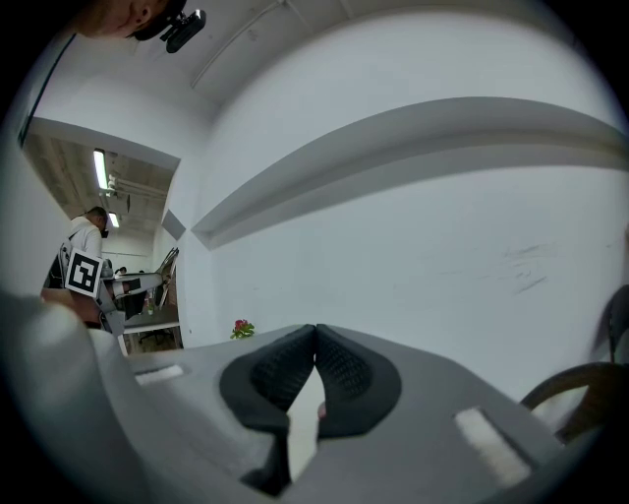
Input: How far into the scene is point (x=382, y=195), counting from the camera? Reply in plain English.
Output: About 44.7 cm.
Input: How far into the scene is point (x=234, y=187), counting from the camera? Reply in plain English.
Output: About 60.6 cm.
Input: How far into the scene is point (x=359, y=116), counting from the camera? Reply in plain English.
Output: About 32.7 cm.
